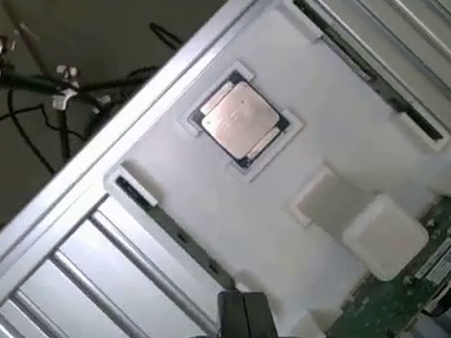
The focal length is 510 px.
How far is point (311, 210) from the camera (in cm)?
32.5
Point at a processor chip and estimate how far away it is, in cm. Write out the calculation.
Pixel: (241, 122)
Edge pixels: (212, 93), (266, 145)
Span in the image = √((266 - 212)² + (145 - 93)²) = 75 px
Real span ≈ 5.1 cm
Distance = focal length · real span / span in the image = 510 · 5.1 / 75 = 34.7 cm
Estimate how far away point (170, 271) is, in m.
0.361
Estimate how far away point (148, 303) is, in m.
0.360
